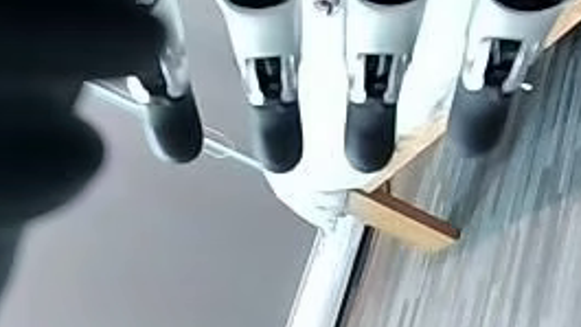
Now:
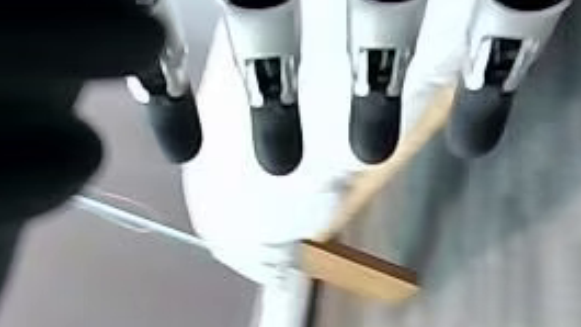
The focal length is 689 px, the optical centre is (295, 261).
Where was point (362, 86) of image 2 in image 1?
moved
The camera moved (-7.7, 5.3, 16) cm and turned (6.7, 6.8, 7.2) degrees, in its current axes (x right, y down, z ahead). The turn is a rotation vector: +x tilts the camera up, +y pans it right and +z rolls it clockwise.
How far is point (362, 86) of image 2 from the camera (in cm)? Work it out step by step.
Match in image 1: it moved, so can't triangulate
Depth by eye ≈ 16.8 cm
